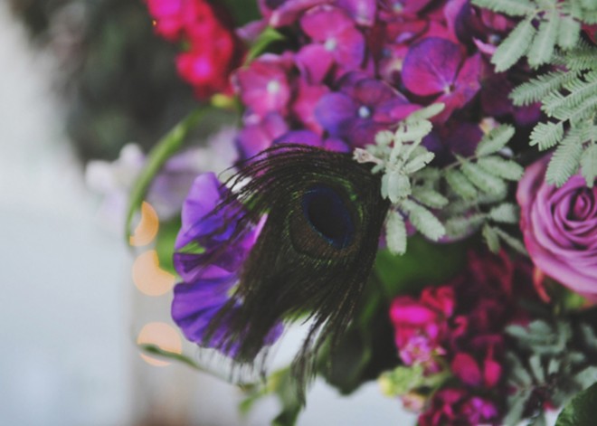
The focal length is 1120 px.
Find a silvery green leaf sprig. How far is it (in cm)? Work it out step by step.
Pixel: (443, 187)
Endpoints: (355, 155), (517, 211)
Span in pixels = sqrt((517 - 355)^2 + (211 - 155)^2) = 171 px
Actual span: about 6.6 cm
Distance = focal length * actual span / span in pixels = 1120 * 6.6 / 171 = 43.2 cm
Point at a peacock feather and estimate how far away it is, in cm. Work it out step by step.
Pixel: (301, 247)
Endpoints: (252, 361), (326, 151)
Span in pixels = sqrt((326 - 252)^2 + (361 - 151)^2) = 223 px
Actual span: about 7.9 cm
Distance = focal length * actual span / span in pixels = 1120 * 7.9 / 223 = 39.7 cm
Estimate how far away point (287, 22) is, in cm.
48.0
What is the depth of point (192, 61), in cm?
60.2
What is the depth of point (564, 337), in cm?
47.9
